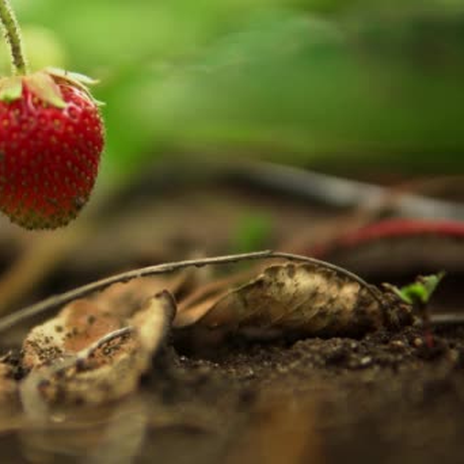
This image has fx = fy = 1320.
Work out how far the green calyx at (30, 83) is from the camera's viewpoint. Answer in centimetres. Return JSON.
Answer:
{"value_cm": 23.6}
